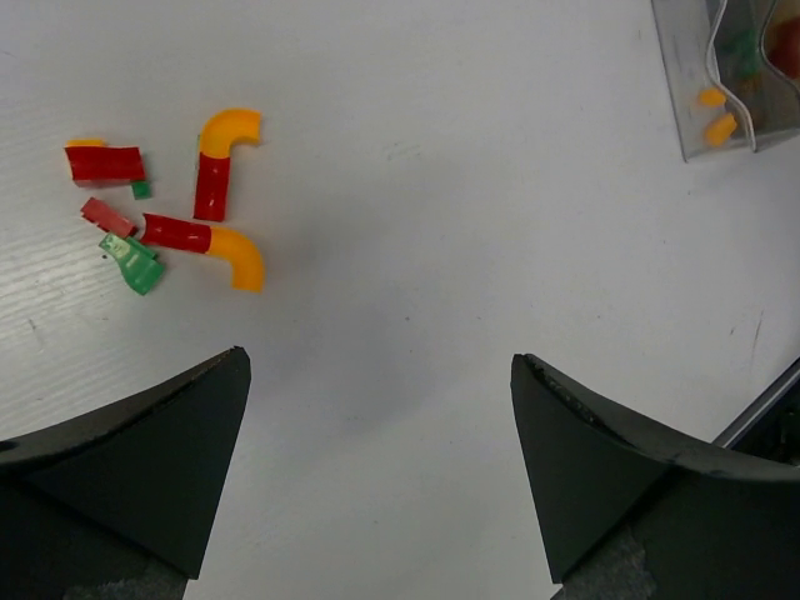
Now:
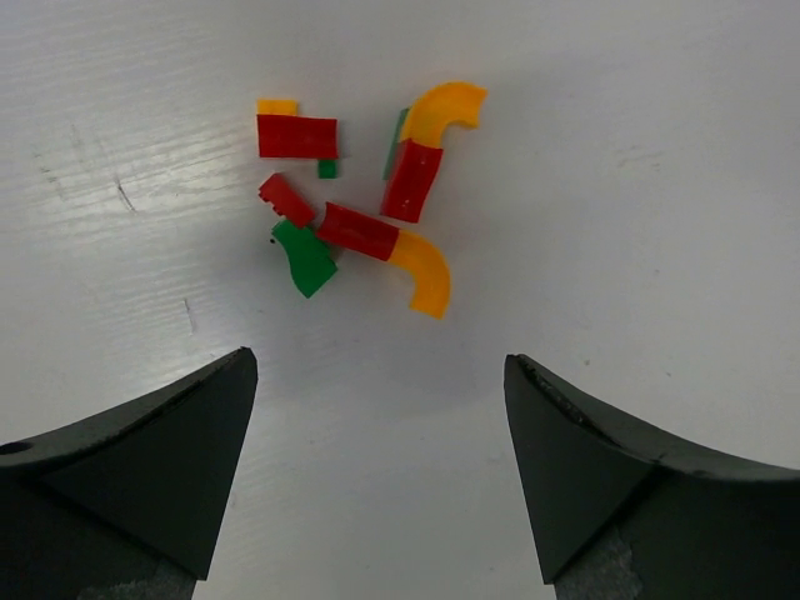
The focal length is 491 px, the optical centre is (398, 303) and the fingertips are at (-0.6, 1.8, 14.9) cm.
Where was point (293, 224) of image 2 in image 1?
[118, 236]
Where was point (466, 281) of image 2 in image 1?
[282, 264]
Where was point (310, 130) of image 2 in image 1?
[116, 157]
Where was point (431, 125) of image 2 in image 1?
[219, 143]
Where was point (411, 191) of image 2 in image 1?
[213, 195]
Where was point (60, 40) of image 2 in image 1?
out of view
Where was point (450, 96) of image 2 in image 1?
[230, 120]
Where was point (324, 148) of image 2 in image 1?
[132, 171]
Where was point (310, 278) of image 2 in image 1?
[142, 278]
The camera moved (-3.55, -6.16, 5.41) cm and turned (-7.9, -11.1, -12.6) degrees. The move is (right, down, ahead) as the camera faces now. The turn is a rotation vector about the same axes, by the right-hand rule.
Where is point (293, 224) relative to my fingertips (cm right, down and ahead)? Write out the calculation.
Same point in image 1: (118, 236)
Lens distortion: small
Corrected for the turn = (118, 236) rotated by (7.9, 11.1, 12.6) degrees = (252, 127)
Shift in y = 127 - 224 = -97 px
Pixels from centre = 127 - 303 = -176 px
Depth = (focal length * move down - pixels from centre * move ahead) / shift = (491 * (-6.16) - (-176) * 5.41) / (-97) = (-3024.56 - (-952.16)) / (-97) = -2072.4 / (-97) = 21.4 cm
Right of the camera = (x - centre x) * depth / focal length = (293 - 398) * 21.4 / 491 = -4.6 cm
Down from the camera = (y - centre y) * depth / focal length = (224 - 303) * 21.4 / 491 = -3.4 cm
Offset = (right, down, depth) - fingertips = (-4.6, -3.4, 21.4) - (-0.6, 1.8, 14.9) = (-4.0, -5.2, 6.5) cm
Would closing now pinch that exact spot? no
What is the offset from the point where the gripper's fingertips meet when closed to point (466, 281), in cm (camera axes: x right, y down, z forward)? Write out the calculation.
Same point in image 1: (282, 264)
Lens distortion: small
Corrected for the turn = (282, 264) rotated by (7.9, 11.1, 12.6) degrees = (396, 183)
Shift in y = 183 - 281 = -98 px
Pixels from centre = 183 - 303 = -120 px
Depth = (focal length * move down - pixels from centre * move ahead) / shift = (491 * (-6.16) - (-120) * 5.41) / (-98) = (-3024.56 - (-649.2)) / (-98) = -2375.36 / (-98) = 24.2 cm
Right of the camera = (x - centre x) * depth / focal length = (466 - 398) * 24.2 / 491 = 3.4 cm
Down from the camera = (y - centre y) * depth / focal length = (281 - 303) * 24.2 / 491 = -1.1 cm
Offset = (right, down, depth) - fingertips = (3.4, -1.1, 24.2) - (-0.6, 1.8, 14.9) = (4.0, -2.9, 9.3) cm
Would closing now pinch that exact spot? no
